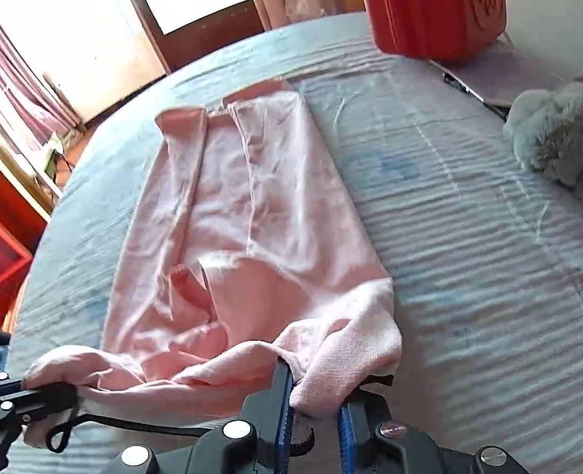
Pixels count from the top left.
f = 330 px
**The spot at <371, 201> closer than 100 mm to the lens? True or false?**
False

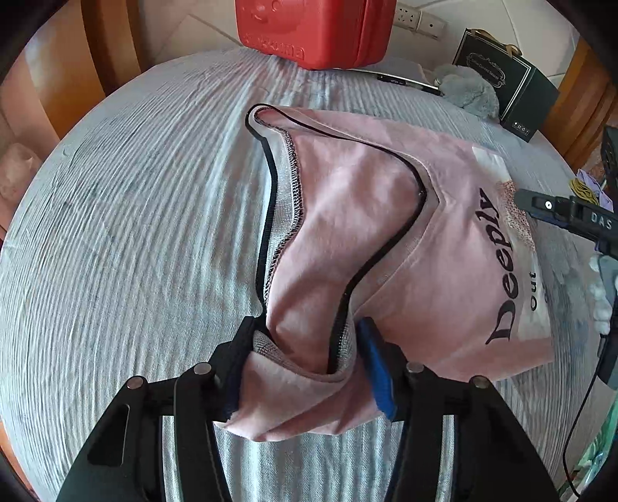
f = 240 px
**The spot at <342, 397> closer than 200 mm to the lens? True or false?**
True

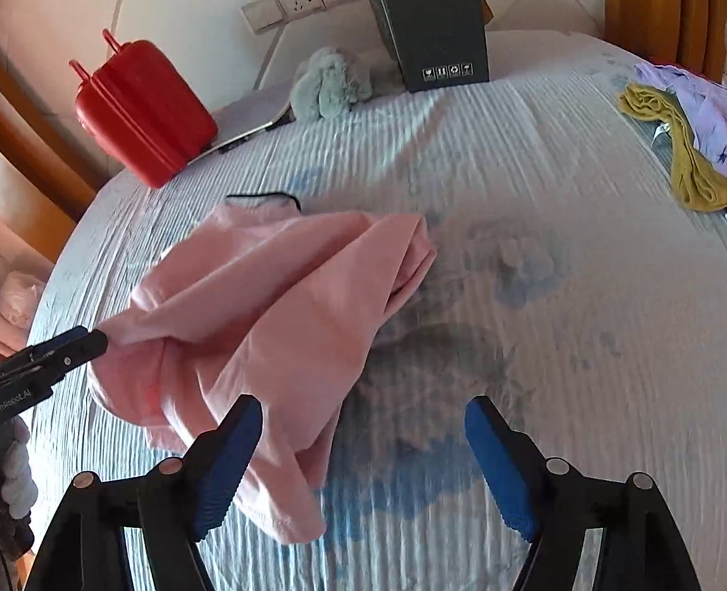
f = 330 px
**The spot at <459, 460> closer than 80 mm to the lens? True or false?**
False

